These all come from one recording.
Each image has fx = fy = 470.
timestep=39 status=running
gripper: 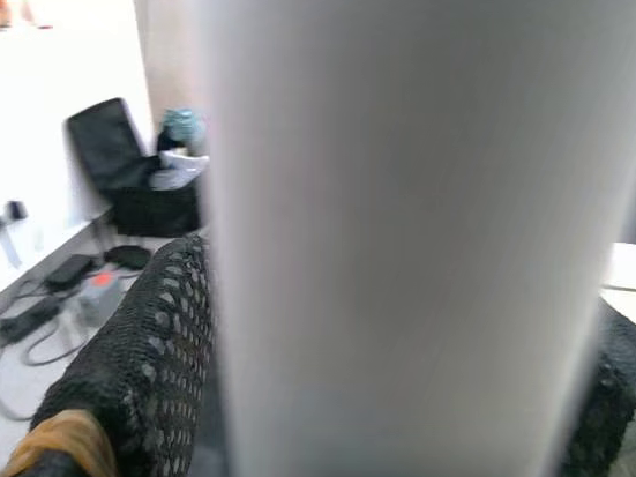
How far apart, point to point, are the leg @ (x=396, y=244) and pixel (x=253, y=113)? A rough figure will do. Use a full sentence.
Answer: Measured point to point, the leg @ (x=396, y=244) and pixel (x=253, y=113) are 21 millimetres apart.
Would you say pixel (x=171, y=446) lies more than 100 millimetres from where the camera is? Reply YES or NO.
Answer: NO
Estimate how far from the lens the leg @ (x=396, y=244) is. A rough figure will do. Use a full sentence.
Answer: The distance between the lens and the leg @ (x=396, y=244) is 51 millimetres.
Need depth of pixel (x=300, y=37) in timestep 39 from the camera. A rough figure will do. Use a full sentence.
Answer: In camera coordinates, pixel (x=300, y=37) in timestep 39 has a depth of 47 millimetres.
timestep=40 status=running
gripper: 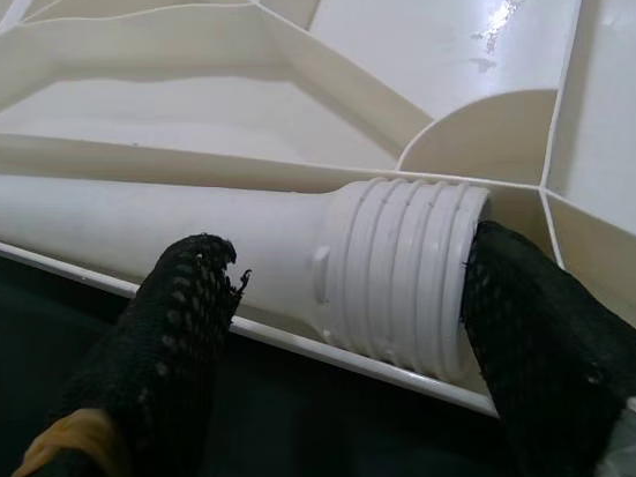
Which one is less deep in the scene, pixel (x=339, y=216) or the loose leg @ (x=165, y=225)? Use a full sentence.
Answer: Of the loose leg @ (x=165, y=225) and pixel (x=339, y=216), the one nearer the lens is pixel (x=339, y=216).
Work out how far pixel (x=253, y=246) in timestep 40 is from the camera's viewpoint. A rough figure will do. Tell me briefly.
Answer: The depth of pixel (x=253, y=246) in timestep 40 is 111 millimetres.
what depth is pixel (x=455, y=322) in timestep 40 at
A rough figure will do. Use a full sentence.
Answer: The photo places pixel (x=455, y=322) in timestep 40 at a depth of 88 millimetres.
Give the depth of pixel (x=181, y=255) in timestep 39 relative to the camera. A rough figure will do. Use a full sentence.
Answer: Pixel (x=181, y=255) in timestep 39 has a depth from the camera of 82 millimetres.
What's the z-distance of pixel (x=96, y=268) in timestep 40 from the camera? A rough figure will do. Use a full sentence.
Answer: Along the camera's viewing axis, pixel (x=96, y=268) in timestep 40 is 146 millimetres out.
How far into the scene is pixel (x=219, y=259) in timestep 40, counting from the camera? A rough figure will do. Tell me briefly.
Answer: The depth at pixel (x=219, y=259) in timestep 40 is 91 millimetres.
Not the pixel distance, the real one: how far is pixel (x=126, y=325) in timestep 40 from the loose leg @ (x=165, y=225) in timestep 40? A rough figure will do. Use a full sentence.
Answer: The distance from pixel (x=126, y=325) in timestep 40 to the loose leg @ (x=165, y=225) in timestep 40 is 68 millimetres.
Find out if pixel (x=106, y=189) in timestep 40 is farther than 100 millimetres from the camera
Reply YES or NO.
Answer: YES
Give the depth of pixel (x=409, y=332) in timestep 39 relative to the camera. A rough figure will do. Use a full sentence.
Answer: Looking through the camera, pixel (x=409, y=332) in timestep 39 is about 55 millimetres away.
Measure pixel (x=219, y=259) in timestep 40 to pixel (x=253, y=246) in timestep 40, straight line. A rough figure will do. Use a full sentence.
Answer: The Euclidean distance from pixel (x=219, y=259) in timestep 40 to pixel (x=253, y=246) in timestep 40 measures 20 millimetres.
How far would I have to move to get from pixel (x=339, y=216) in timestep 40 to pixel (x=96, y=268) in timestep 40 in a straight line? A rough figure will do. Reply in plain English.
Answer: Straight-line distance, pixel (x=339, y=216) in timestep 40 to pixel (x=96, y=268) in timestep 40: 89 millimetres.
